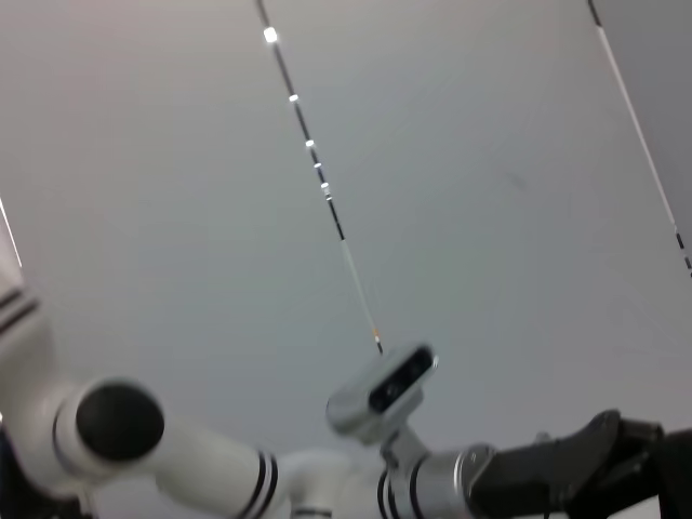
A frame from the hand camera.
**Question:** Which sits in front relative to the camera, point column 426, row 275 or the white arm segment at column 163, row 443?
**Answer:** the white arm segment at column 163, row 443

